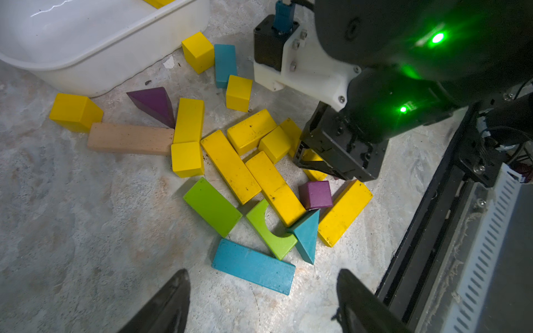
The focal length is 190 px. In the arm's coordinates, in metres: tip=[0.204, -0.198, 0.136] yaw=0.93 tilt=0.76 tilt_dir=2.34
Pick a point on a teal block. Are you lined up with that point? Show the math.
Teal block: pixel (237, 260)
Going straight down, the gripper lands at: (247, 249)
Gap right in the image ≈ -0.011 m
Gap up in the image ≈ -0.011 m
Image right, in the arm's axes = (cos(yaw), sin(yaw)) = (cos(0.93), sin(0.93)) = (0.598, 0.802)
Image up, in the arm's axes = (-sin(yaw), cos(yaw)) = (-0.802, 0.598)
Move = gap right · image right + gap up · image up = -0.011 · (0.598, 0.802) + (-0.011) · (-0.802, 0.598) = (0.002, -0.015) m
Target = tip + move = (0.204, -0.198) + (0.002, -0.015) = (0.206, -0.213) m
Length of the move = √(0.002² + (-0.015)²) = 0.015 m
Lined up (within 0.02 m)? 0.015 < 0.02, so yes
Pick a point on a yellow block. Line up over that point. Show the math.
Yellow block: pixel (278, 193)
Going straight down, the gripper lands at: (247, 249)
Gap right in the image ≈ 0.036 m
Gap up in the image ≈ 0.058 m
Image right, in the arm's axes = (cos(yaw), sin(yaw)) = (cos(0.93), sin(0.93)) = (0.598, 0.802)
Image up, in the arm's axes = (-sin(yaw), cos(yaw)) = (-0.802, 0.598)
Move = gap right · image right + gap up · image up = 0.036 · (0.598, 0.802) + 0.058 · (-0.802, 0.598) = (-0.025, 0.064) m
Target = tip + move = (0.204, -0.198) + (-0.025, 0.064) = (0.179, -0.134) m
Length of the move = √((-0.025)² + 0.064²) = 0.069 m
Already lined up (within 0.02 m)? 0.069 ≥ 0.02, so no
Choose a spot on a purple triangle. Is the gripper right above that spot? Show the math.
Purple triangle: pixel (150, 100)
Going straight down, the gripper lands at: (247, 249)
Gap right in the image ≈ -0.115 m
Gap up in the image ≈ 0.156 m
Image right, in the arm's axes = (cos(yaw), sin(yaw)) = (cos(0.93), sin(0.93)) = (0.598, 0.802)
Image up, in the arm's axes = (-sin(yaw), cos(yaw)) = (-0.802, 0.598)
Move = gap right · image right + gap up · image up = -0.115 · (0.598, 0.802) + 0.156 · (-0.802, 0.598) = (-0.194, 0.001) m
Target = tip + move = (0.204, -0.198) + (-0.194, 0.001) = (0.010, -0.197) m
Length of the move = √((-0.194)² + 0.001²) = 0.194 m
Lined up (within 0.02 m)? 0.194 ≥ 0.02, so no
